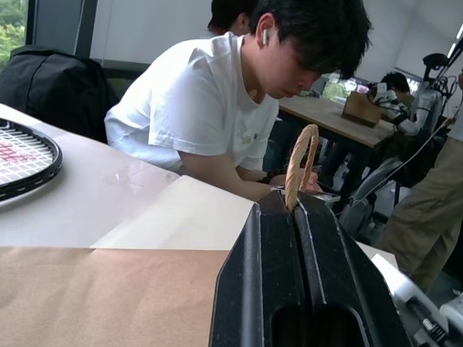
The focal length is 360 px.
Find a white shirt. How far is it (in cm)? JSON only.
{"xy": [188, 105], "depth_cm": 72.8}
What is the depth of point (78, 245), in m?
0.387
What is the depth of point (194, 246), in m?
0.459
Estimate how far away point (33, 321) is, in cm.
28.0
